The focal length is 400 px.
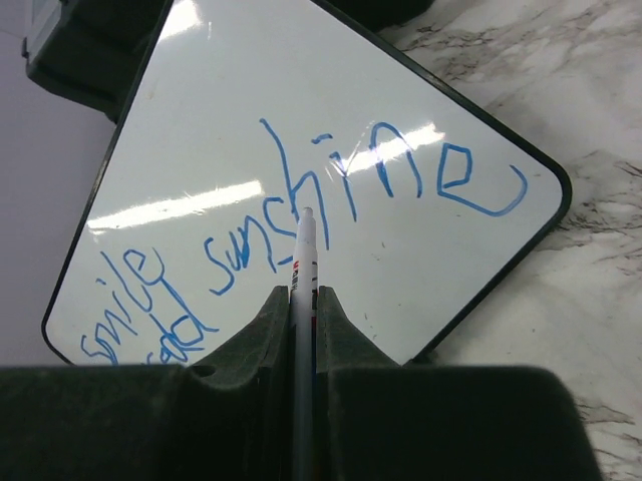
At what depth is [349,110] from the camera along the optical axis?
10.12 inches

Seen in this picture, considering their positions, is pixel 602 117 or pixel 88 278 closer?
pixel 602 117

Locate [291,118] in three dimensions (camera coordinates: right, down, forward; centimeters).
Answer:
(-2.2, -8.5, 27.0)

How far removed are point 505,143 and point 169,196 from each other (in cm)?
24.9

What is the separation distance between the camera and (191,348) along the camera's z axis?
352mm

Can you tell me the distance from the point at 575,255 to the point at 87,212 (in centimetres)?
38.7

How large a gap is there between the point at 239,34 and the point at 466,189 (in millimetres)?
184

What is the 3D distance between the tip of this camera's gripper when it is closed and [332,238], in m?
0.137

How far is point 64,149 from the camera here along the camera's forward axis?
0.770 meters

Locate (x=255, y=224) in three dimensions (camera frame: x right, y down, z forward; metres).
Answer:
(-0.052, -0.013, 0.300)

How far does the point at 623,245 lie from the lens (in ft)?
0.782

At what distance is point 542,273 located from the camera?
10.49 inches

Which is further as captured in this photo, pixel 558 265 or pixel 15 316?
pixel 15 316

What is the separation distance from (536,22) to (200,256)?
0.310 meters

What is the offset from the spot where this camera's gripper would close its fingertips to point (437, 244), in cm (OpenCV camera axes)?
(8.2, -1.9, 11.4)

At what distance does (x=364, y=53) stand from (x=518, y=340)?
0.717 ft

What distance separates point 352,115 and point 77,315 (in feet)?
1.088

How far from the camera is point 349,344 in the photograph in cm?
8.8

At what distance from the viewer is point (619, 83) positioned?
0.246 metres

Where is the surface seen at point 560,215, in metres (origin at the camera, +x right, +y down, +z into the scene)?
(0.144, -0.016, 0.237)

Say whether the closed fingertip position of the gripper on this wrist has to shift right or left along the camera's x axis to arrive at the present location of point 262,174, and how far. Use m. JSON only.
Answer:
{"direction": "left", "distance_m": 0.039}

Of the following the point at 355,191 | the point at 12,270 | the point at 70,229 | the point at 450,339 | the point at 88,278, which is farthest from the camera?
the point at 70,229

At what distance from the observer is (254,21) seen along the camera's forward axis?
26.1cm

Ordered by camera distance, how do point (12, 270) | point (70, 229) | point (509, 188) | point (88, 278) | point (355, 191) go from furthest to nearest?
point (70, 229) → point (12, 270) → point (88, 278) → point (355, 191) → point (509, 188)

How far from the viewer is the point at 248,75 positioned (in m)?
0.271

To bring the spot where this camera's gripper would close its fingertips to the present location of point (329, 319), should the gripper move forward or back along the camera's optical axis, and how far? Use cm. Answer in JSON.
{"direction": "back", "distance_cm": 4.5}
